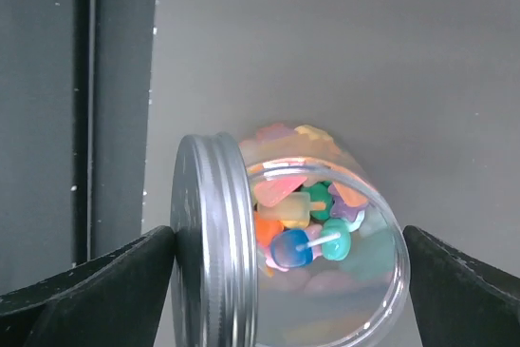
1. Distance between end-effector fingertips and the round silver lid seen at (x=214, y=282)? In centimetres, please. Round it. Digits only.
5
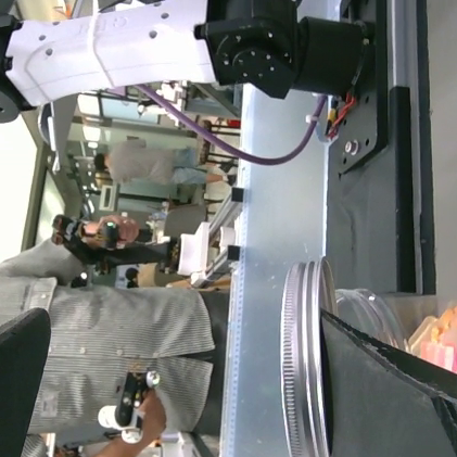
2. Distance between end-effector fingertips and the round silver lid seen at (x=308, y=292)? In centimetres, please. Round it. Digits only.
5
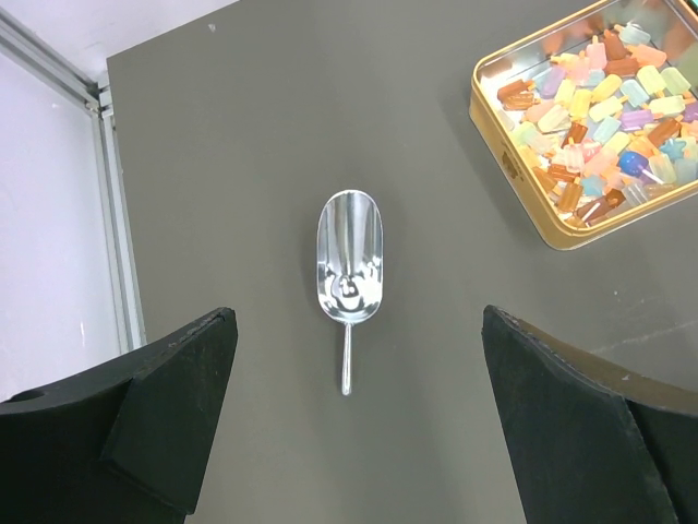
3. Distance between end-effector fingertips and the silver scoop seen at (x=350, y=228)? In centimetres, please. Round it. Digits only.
23
